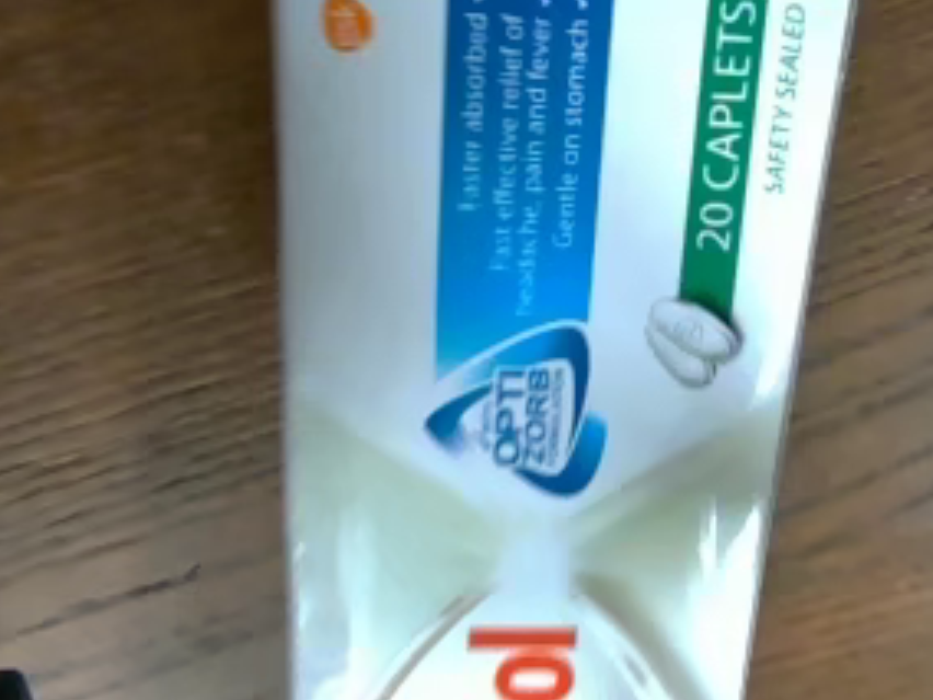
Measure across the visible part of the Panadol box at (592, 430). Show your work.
Physical size ≈ 5.0 cm
Opposite edges: (287, 430), (780, 430)
Apparent size = 780 - 287 = 493 px
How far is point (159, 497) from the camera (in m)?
0.13
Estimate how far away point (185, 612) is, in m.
0.14
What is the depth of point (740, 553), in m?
0.11
